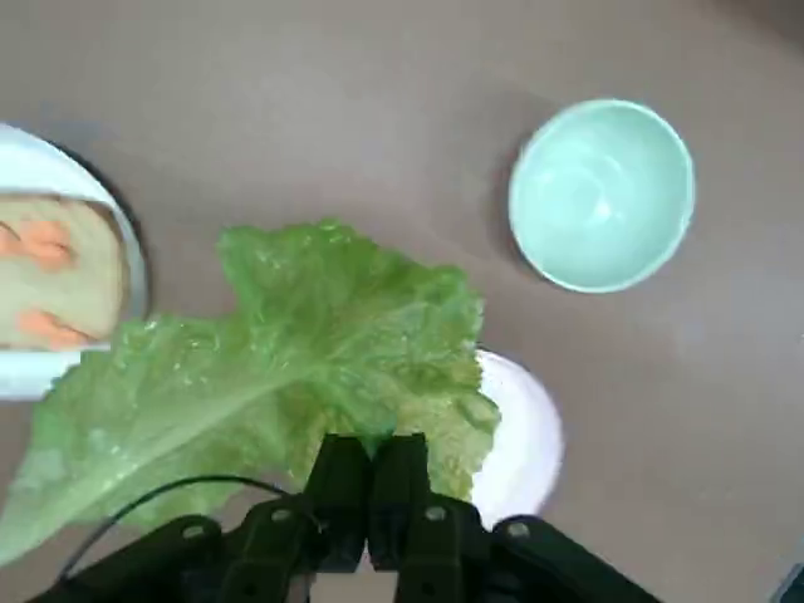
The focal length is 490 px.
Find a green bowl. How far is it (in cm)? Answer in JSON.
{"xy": [601, 201], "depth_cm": 35.2}
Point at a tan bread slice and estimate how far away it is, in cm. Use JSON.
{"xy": [82, 294], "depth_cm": 32.5}
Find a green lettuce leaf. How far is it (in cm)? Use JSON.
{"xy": [342, 367], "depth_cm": 14.1}
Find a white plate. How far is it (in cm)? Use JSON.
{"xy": [34, 166], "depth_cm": 31.9}
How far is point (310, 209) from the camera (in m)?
0.35
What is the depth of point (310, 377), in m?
0.14
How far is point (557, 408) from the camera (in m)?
0.40
